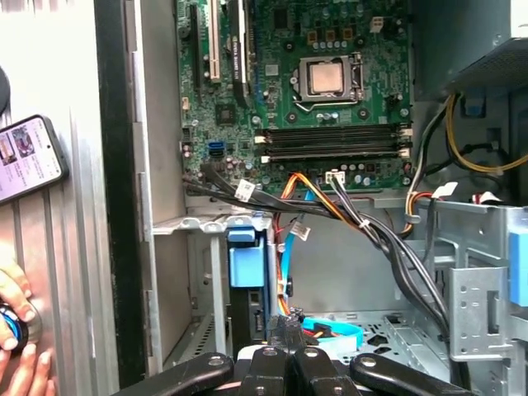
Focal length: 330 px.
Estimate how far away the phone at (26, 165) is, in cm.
37.8
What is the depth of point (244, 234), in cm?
21.1
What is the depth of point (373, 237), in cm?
29.2
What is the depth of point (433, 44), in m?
0.305
